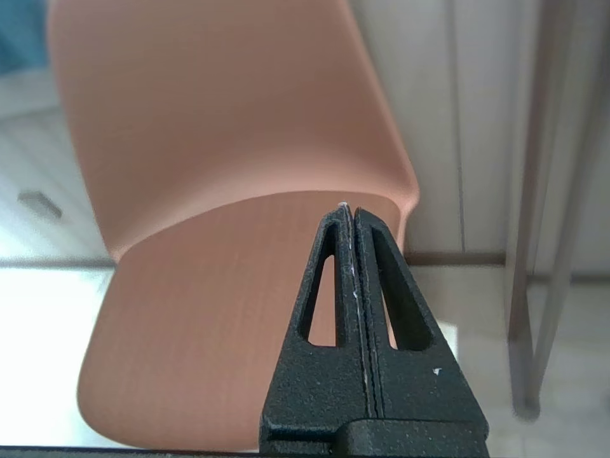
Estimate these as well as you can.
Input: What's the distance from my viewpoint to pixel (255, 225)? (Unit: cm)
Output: Around 63.5 centimeters
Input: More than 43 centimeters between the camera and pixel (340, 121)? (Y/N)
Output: Y
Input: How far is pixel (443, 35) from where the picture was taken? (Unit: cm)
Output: Around 62.2 centimeters
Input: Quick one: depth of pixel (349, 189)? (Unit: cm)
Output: Around 63.3 centimeters
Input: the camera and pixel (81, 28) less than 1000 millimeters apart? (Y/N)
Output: Y
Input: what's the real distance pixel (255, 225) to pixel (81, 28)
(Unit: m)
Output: Around 0.350 meters
